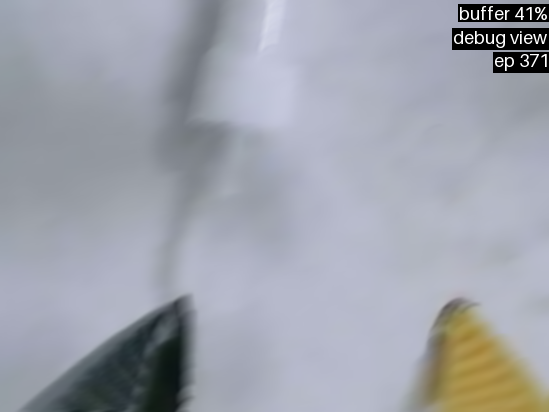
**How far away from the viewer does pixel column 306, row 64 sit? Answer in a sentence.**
The distance between the camera and pixel column 306, row 64 comes out to 6.5 inches.

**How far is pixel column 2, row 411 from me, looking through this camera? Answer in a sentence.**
The z-distance from the camera to pixel column 2, row 411 is 6.8 inches.

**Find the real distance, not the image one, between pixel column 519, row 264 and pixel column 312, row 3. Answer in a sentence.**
The estimated distance from pixel column 312, row 3 to pixel column 519, row 264 is 3.3 inches.

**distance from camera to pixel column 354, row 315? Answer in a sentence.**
From the viewpoint of this photo, pixel column 354, row 315 is 6.8 inches away.

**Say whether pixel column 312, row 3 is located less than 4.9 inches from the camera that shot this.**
no

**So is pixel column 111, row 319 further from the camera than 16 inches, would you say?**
no

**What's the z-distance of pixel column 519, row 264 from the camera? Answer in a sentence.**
The distance from the camera to pixel column 519, row 264 is 6.8 inches.

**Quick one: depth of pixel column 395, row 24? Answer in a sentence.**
Looking through the camera, pixel column 395, row 24 is about 6.5 inches away.

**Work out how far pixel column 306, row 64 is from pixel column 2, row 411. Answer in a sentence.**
The direct distance between pixel column 306, row 64 and pixel column 2, row 411 works out to 4.8 inches.

